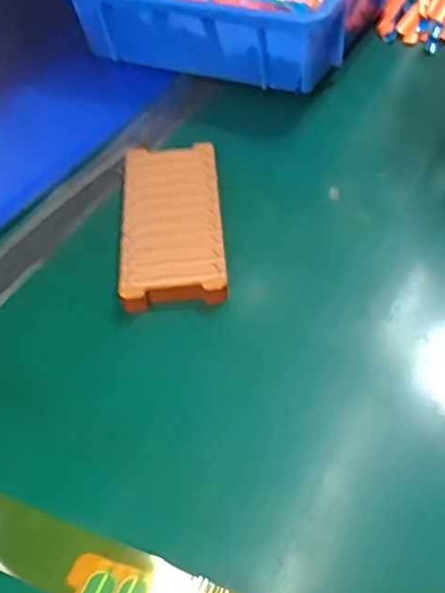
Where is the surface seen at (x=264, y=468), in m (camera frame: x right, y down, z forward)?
(0.025, 0.100, 0.329)

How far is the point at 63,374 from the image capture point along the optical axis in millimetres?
393

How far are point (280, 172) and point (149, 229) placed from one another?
0.14 m

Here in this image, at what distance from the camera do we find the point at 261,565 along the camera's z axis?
28.4 cm

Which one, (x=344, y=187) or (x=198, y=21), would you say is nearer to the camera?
(x=344, y=187)

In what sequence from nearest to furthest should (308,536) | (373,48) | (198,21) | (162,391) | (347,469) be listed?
(308,536) < (347,469) < (162,391) < (198,21) < (373,48)

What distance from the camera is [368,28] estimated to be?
2.302ft

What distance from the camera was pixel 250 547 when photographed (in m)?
0.29

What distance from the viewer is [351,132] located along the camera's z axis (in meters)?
0.59

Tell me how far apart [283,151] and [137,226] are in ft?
0.56

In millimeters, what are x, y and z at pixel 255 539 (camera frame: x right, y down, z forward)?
(17, 127, 293)

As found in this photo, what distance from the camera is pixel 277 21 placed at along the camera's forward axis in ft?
1.79

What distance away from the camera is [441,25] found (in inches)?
26.88

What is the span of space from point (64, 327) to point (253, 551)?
20.8cm

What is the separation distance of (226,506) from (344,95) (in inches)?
18.27

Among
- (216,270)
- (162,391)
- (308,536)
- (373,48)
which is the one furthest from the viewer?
(373,48)

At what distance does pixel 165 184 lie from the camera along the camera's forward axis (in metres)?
0.50

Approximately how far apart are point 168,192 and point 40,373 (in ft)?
0.59

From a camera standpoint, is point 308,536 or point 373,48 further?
point 373,48

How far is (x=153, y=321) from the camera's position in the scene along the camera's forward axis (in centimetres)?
41.6

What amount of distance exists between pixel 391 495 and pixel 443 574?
2.02 inches

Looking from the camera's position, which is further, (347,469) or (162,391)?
(162,391)

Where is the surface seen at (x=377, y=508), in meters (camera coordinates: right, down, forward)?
(0.086, 0.117, 0.306)
